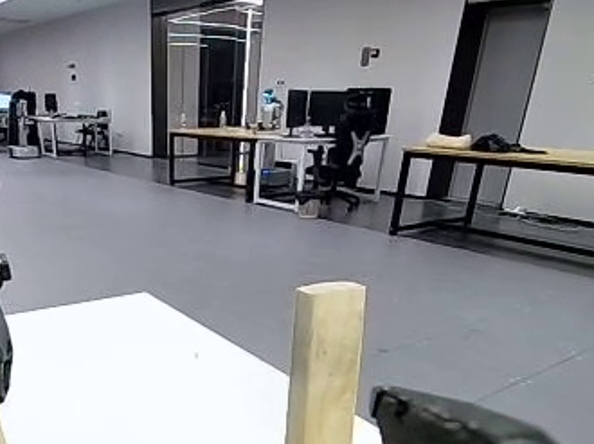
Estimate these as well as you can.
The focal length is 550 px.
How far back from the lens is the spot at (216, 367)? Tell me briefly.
Along the camera's viewing axis, the spot at (216, 367) is 25.4in out.

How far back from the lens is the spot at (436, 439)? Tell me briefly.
Along the camera's viewing axis, the spot at (436, 439) is 3.1in out.

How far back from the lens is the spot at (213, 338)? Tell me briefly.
Along the camera's viewing axis, the spot at (213, 338) is 28.2in out.

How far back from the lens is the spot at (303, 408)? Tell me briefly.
Along the camera's viewing axis, the spot at (303, 408) is 9.7in out.

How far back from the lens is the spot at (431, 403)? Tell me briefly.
Along the camera's viewing axis, the spot at (431, 403) is 3.4in out.

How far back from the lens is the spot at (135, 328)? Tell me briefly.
Along the camera's viewing axis, the spot at (135, 328) is 29.0in out.

